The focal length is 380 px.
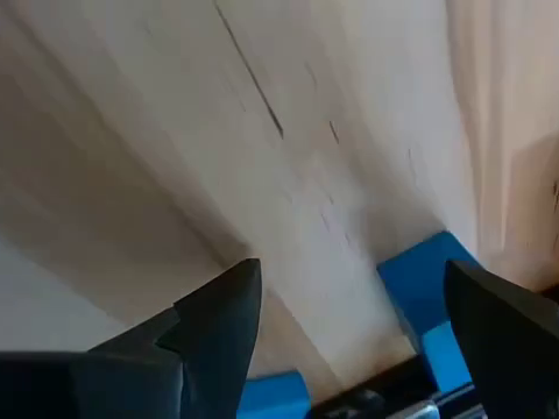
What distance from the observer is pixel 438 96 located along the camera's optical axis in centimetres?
9.1

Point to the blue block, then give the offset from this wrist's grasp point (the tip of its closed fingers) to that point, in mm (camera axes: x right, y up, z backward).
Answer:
(425,290), offset (27, -7, -11)

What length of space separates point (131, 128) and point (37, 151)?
17mm

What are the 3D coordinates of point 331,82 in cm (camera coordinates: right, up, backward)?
(1.1, 2.8, -8.2)

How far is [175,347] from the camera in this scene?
0.06 m

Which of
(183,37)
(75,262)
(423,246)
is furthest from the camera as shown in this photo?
(423,246)

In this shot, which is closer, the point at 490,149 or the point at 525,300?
the point at 525,300

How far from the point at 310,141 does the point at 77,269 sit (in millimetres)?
64

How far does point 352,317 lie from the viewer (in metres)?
0.14

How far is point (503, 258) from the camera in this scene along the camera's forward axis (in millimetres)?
151

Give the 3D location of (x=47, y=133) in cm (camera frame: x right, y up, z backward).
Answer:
(-4.3, 1.4, -7.4)

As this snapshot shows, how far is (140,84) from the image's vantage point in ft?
0.24

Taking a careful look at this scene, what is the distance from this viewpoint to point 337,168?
0.320 ft

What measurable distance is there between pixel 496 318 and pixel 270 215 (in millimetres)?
58

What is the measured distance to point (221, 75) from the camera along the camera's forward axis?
7.5 centimetres

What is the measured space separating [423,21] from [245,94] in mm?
41

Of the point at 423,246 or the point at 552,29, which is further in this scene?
the point at 423,246

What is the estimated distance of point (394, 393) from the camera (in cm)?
17.8
